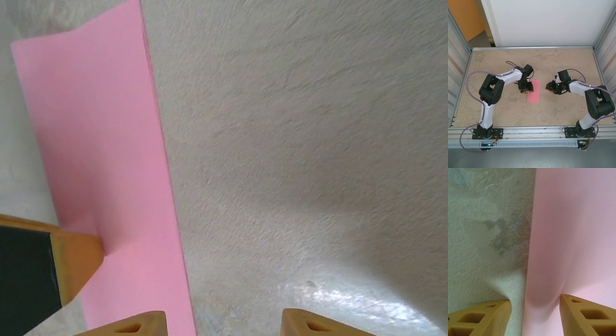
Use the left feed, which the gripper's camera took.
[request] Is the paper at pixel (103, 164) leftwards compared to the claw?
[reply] Yes
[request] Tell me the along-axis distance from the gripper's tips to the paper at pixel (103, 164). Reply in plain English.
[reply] The forward distance from the fingertips along the gripper's axis to the paper at pixel (103, 164) is 10.2cm.
